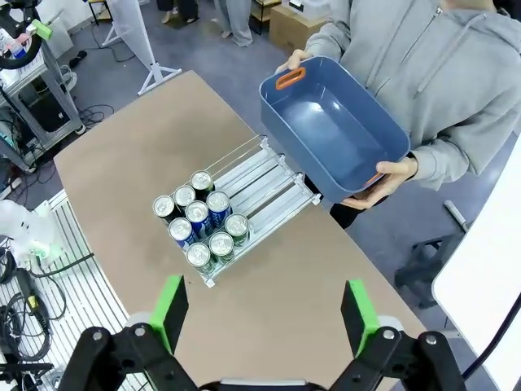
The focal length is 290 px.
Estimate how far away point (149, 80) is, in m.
1.948
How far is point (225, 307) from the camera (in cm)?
69.4
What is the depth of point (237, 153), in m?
0.855
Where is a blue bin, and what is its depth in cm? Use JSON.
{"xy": [330, 124], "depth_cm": 62.0}
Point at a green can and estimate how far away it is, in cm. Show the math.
Position in the image: (236, 223)
Edge pixels: (225, 229), (249, 229)
Apparent size = 249 - 225 = 24 px
Real size ≈ 5.1 cm
Distance from the camera = focal length × real size / apparent size = 290 × 5.1 / 24 = 61.6 cm
